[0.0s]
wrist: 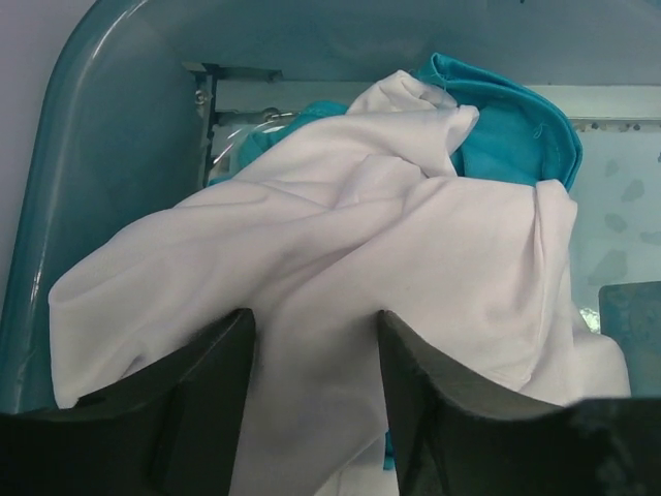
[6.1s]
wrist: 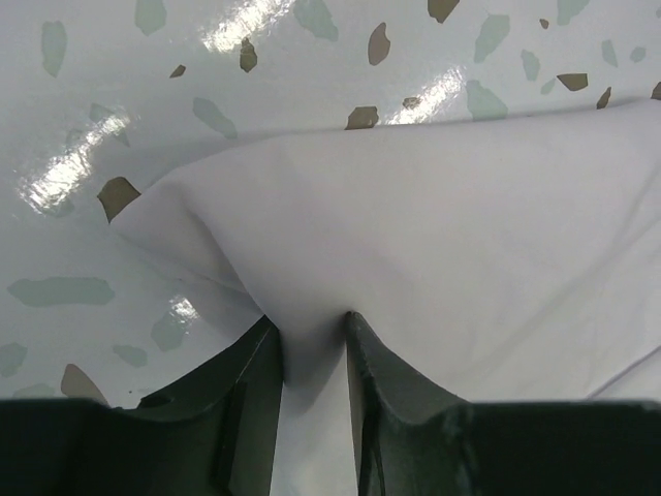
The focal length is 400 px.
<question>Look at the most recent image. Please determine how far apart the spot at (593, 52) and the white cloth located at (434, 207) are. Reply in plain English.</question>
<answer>The straight-line distance between the spot at (593, 52) and the white cloth located at (434, 207) is 100 millimetres.</answer>
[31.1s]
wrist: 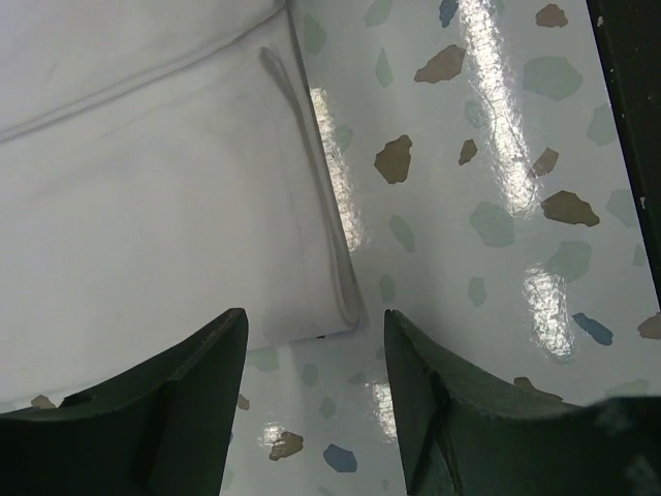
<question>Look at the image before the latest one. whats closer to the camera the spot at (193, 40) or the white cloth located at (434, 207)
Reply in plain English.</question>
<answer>Looking at the spot at (193, 40) and the white cloth located at (434, 207), what sits nearer the lens is the spot at (193, 40).</answer>
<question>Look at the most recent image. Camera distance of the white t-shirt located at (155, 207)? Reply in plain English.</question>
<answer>From where the picture was taken, the white t-shirt located at (155, 207) is about 194 millimetres away.</answer>
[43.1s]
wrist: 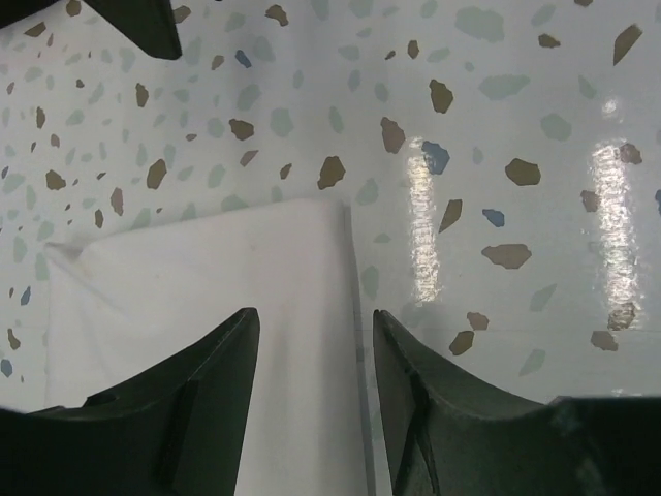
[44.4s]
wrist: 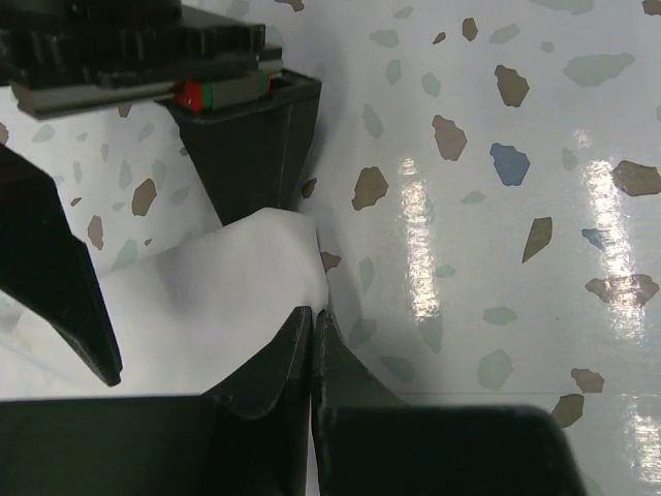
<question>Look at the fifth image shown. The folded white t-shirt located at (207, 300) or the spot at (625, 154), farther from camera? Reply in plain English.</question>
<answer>Of the pair the folded white t-shirt located at (207, 300) and the spot at (625, 154), the one farther out is the folded white t-shirt located at (207, 300).</answer>
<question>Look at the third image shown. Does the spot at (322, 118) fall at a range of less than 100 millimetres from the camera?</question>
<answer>Nope</answer>
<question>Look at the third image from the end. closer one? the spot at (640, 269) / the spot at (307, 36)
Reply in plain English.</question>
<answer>Looking at the spot at (640, 269) and the spot at (307, 36), what sits nearer the lens is the spot at (640, 269).</answer>
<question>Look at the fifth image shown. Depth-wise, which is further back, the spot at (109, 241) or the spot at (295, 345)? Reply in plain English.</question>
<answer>Between the spot at (109, 241) and the spot at (295, 345), the more distant from the lens is the spot at (109, 241).</answer>
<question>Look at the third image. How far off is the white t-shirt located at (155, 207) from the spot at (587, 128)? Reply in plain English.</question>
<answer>distance from the spot at (587, 128) to the white t-shirt located at (155, 207) is roughly 188 millimetres</answer>
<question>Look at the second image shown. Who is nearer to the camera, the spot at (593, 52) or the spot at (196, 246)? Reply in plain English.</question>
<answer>Looking at the spot at (593, 52) and the spot at (196, 246), what sits nearer the lens is the spot at (196, 246).</answer>
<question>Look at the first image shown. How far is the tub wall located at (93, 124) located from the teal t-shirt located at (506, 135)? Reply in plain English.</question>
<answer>The distance from the tub wall located at (93, 124) to the teal t-shirt located at (506, 135) is 181 millimetres.</answer>
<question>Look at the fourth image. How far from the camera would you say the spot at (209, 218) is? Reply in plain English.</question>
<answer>The camera depth at the spot at (209, 218) is 251 millimetres.</answer>
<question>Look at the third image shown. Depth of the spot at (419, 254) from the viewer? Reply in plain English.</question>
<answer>The spot at (419, 254) has a depth from the camera of 166 millimetres.</answer>
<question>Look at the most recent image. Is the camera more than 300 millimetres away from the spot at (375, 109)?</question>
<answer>Nope</answer>
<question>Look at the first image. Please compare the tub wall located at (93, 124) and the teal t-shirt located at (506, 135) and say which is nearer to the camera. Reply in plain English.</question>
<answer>Of the tub wall located at (93, 124) and the teal t-shirt located at (506, 135), the one in front from the camera's view is the tub wall.</answer>
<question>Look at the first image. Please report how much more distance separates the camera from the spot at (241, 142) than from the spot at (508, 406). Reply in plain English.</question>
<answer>The depth gap between the spot at (508, 406) and the farther spot at (241, 142) is 151 millimetres.</answer>
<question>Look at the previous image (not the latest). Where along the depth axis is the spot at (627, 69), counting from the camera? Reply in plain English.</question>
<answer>The distance between the camera and the spot at (627, 69) comes out to 176 millimetres.</answer>
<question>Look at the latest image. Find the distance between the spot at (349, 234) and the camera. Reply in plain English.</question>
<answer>The spot at (349, 234) appears at a camera distance of 175 millimetres.</answer>
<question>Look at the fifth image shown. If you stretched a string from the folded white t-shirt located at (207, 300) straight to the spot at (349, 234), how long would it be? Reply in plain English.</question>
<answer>The distance from the folded white t-shirt located at (207, 300) to the spot at (349, 234) is 74 millimetres.</answer>
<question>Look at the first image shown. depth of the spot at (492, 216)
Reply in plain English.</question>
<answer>Looking through the camera, the spot at (492, 216) is about 156 millimetres away.</answer>
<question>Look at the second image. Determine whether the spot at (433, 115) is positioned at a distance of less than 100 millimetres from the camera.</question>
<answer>Nope</answer>
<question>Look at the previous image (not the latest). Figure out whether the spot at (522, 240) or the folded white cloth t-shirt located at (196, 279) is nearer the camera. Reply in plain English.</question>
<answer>Of the folded white cloth t-shirt located at (196, 279) and the spot at (522, 240), the shallower in depth is the spot at (522, 240).</answer>
